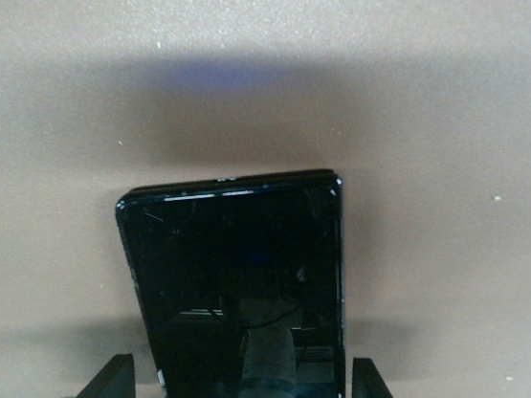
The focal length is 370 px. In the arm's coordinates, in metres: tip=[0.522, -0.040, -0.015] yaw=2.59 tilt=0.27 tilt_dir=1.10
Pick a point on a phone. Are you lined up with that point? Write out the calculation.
Phone: pixel (233, 257)
Going straight down, the gripper lands at: (246, 365)
Error right in the picture ≈ -0.002 m
Error up in the picture ≈ 0.063 m
Picture right, in the arm's axes = (cos(yaw), sin(yaw)) = (cos(2.59), sin(2.59)) = (-0.852, 0.524)
Picture up, in the arm's axes = (-sin(yaw), cos(yaw)) = (-0.524, -0.852)
Move = error right × picture right + error up × picture up = -0.002 × (-0.852, 0.524) + 0.063 × (-0.524, -0.852) = (-0.031, -0.055) m
New position = tip + move = (0.522, -0.040) + (-0.031, -0.055) = (0.491, -0.095) m
Length of the move = √((-0.031)² + (-0.055)²) = 0.063 m
Lined up (within 0.02 m)? 0.063 ≥ 0.02, so no
